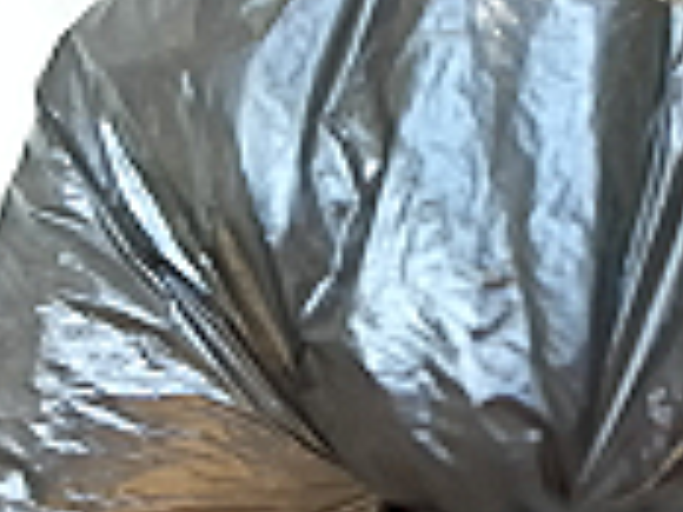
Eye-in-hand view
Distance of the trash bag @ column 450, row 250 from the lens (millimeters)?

129

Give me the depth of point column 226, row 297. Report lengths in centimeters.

15

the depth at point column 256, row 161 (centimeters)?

14

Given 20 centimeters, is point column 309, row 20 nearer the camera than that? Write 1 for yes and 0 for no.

1

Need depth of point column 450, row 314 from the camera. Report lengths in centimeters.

13

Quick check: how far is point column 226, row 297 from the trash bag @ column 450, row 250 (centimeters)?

6

